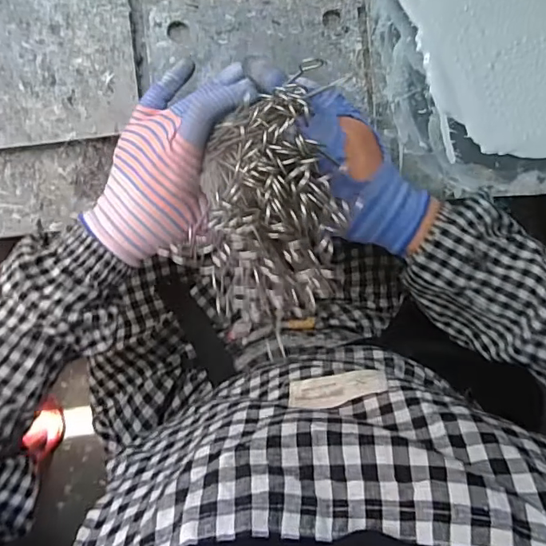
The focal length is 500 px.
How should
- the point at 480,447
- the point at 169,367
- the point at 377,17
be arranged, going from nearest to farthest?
the point at 480,447 → the point at 377,17 → the point at 169,367

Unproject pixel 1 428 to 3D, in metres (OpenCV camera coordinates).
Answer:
(-0.174, 0.094, 0.341)

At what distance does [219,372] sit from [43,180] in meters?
0.232

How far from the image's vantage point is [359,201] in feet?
1.175

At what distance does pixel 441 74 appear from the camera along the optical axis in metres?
0.436

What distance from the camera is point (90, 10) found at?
0.398 metres

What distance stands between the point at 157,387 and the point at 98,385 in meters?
0.100

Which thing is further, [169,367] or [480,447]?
[169,367]

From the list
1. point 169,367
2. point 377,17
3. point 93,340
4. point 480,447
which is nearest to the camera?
point 480,447

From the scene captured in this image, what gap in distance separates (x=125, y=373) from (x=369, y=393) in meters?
0.306

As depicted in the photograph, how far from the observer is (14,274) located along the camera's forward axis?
342 mm

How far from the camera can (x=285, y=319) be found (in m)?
0.507

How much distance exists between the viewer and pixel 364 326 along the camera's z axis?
0.496 m

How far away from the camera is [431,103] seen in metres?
0.443

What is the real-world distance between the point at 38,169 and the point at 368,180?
28.4 cm

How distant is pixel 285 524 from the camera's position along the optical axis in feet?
0.806

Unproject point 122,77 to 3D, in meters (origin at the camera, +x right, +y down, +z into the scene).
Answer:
(-0.130, -0.172, 0.410)

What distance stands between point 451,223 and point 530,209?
95.3 centimetres

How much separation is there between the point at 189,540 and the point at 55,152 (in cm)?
33.0

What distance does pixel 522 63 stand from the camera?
44.0 centimetres

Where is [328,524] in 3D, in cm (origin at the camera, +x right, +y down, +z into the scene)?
(2.6, 11.2, 25.0)

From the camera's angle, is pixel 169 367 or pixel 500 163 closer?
pixel 500 163
